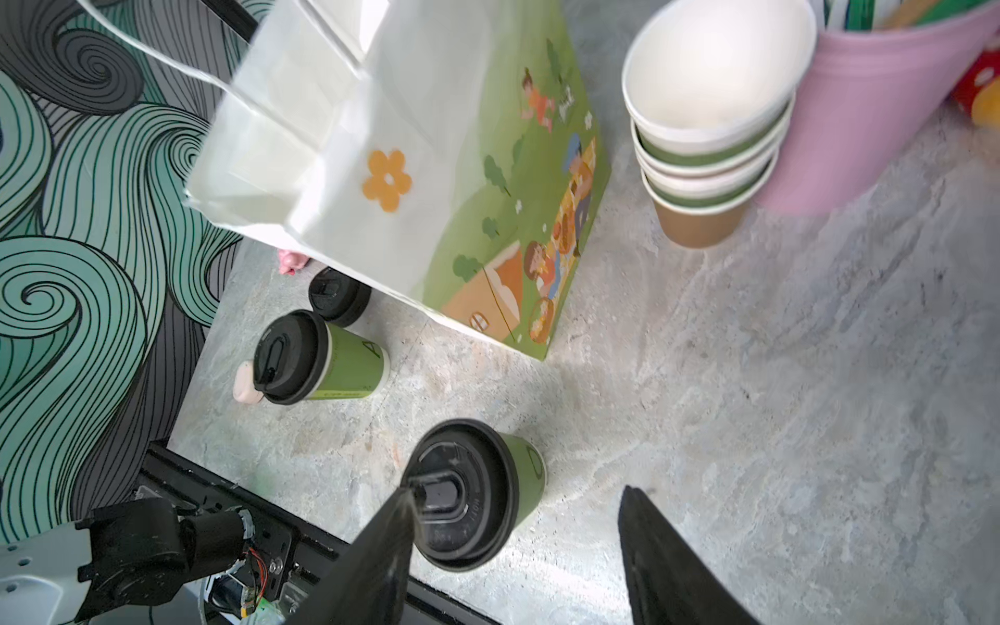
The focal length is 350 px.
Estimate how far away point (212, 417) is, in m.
0.555
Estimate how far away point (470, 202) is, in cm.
20.3
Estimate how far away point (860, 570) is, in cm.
22.9
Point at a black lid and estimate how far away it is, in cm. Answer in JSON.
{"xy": [289, 357], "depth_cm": 33.4}
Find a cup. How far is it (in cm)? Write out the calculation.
Location: (474, 474)
Opposite edges: (415, 448), (512, 529)
Span in pixels = sqrt((512 - 415)**2 + (529 - 448)**2) = 126 px
Actual span ~ 8.2 cm
Depth = focal length * actual span / span in pixels = 350 * 8.2 / 126 = 22.8 cm
